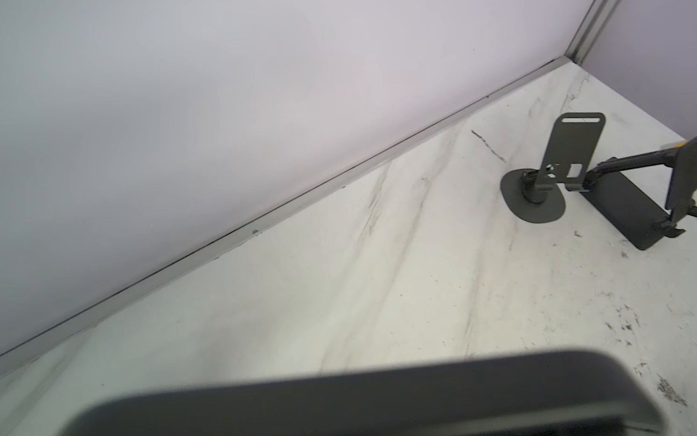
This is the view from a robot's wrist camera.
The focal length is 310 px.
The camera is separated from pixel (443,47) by 39.6 cm.
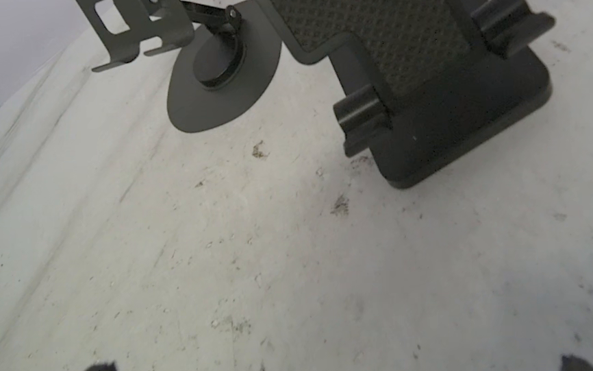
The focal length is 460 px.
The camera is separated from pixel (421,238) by 16.8 cm.
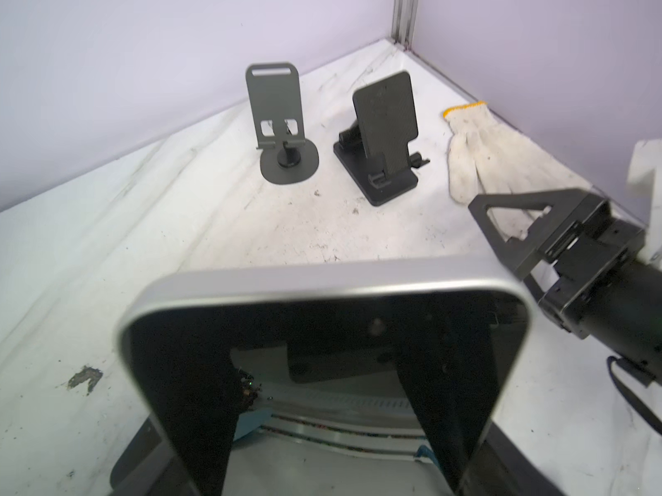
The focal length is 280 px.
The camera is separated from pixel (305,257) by 32.5 cm.
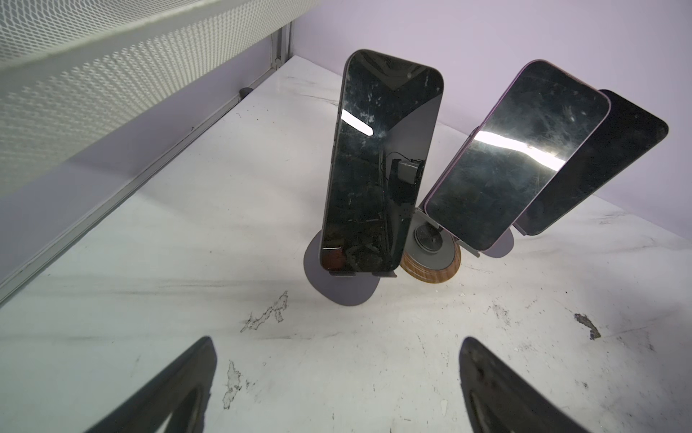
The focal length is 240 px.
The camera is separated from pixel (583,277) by 33.5 cm.
